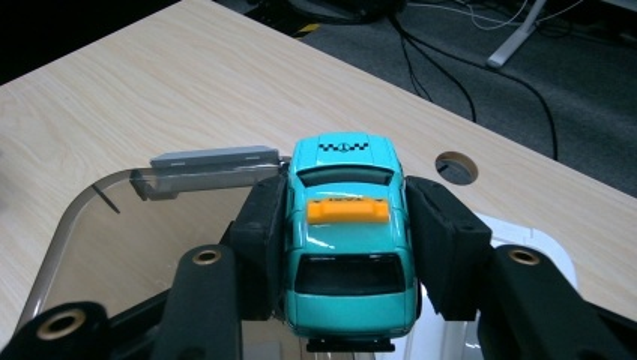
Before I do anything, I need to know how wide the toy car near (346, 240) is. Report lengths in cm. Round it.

3 cm.

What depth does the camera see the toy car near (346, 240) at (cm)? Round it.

8 cm.

